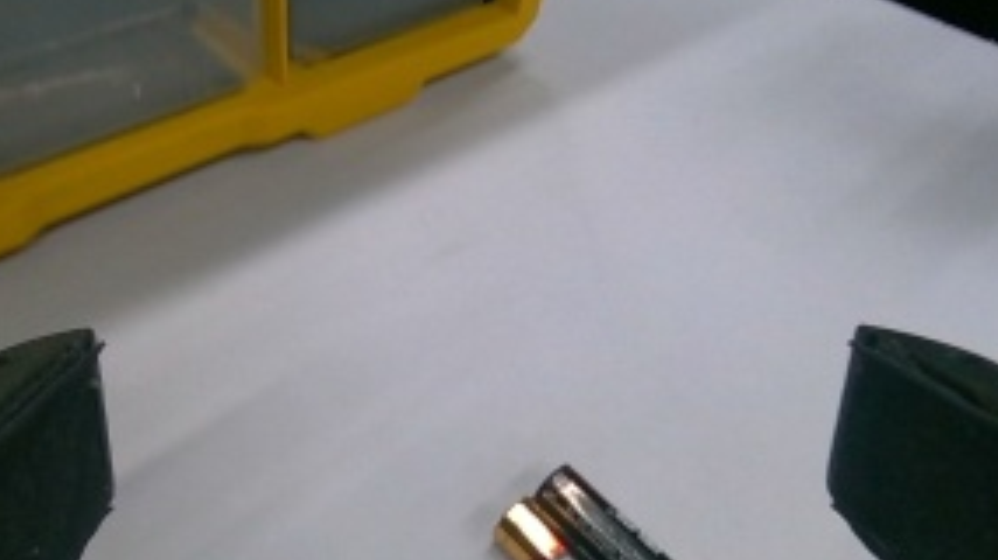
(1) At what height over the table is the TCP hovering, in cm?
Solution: The tips are 9.6 centimetres up.
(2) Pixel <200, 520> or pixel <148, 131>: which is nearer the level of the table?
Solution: It's pixel <200, 520>.
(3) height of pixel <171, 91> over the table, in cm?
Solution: It's 3.3 centimetres up.
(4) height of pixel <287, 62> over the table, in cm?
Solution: It's 3.2 centimetres up.
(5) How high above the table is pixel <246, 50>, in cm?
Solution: It's 3.9 centimetres up.
